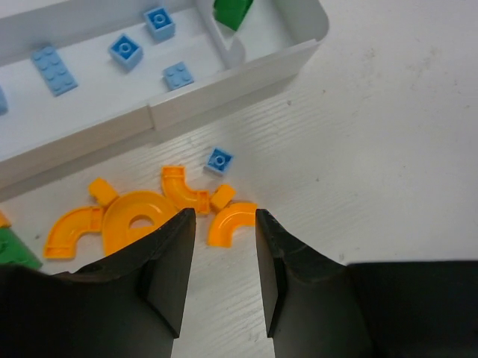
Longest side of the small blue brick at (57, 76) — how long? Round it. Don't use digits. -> Three centimetres
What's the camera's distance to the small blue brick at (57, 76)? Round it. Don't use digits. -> Nineteen centimetres
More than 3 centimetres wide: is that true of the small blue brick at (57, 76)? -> Nope
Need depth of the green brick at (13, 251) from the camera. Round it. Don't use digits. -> Seventeen centimetres
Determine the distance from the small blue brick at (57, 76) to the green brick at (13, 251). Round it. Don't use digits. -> Eleven centimetres
